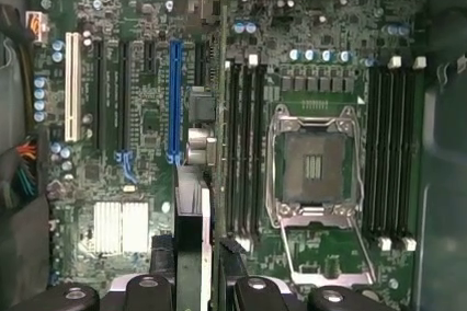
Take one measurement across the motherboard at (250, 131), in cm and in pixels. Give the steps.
True size ~ 31.5 cm
Edges: (37, 125), (418, 136)
Apparent size = sqrt((418 - 37)**2 + (136 - 125)**2) = 381 px
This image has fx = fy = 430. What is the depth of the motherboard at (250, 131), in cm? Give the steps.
Depth = focal length * true size / apparent size = 430 * 31.5 / 381 = 35.6 cm
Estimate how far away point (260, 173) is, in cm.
35.6
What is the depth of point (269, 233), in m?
0.36
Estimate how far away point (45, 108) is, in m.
0.35
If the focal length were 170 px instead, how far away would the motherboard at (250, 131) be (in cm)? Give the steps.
Depth = focal length * true size / apparent size = 170 * 31.5 / 381 = 14.1 cm
